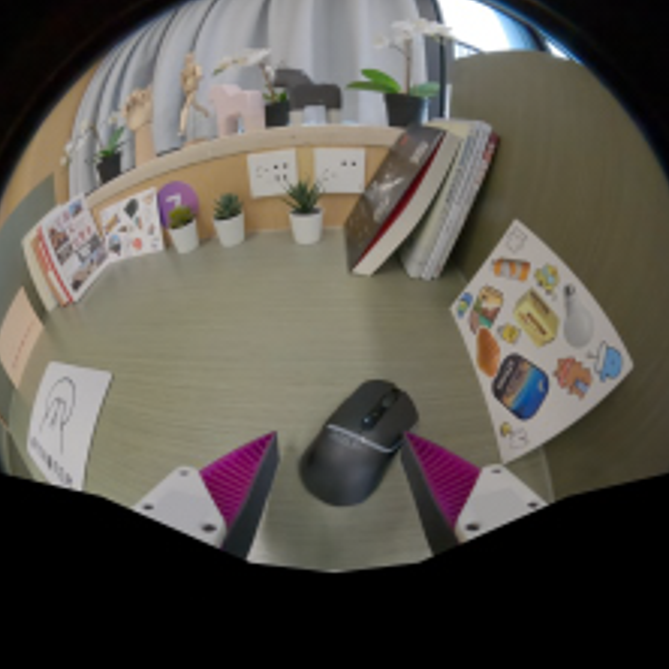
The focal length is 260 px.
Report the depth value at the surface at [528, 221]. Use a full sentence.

The distance from the camera to the surface at [528, 221] is 0.198 m.

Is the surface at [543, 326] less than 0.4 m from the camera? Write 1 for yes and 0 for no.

1

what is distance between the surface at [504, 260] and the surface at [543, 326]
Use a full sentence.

Taking depth into account, the surface at [504, 260] and the surface at [543, 326] are 0.093 m apart.

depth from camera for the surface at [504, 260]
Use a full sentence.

In camera coordinates, the surface at [504, 260] has a depth of 0.233 m.

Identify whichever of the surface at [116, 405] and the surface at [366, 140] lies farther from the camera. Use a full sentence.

When the surface at [116, 405] and the surface at [366, 140] are compared by camera distance, the farther is the surface at [366, 140].

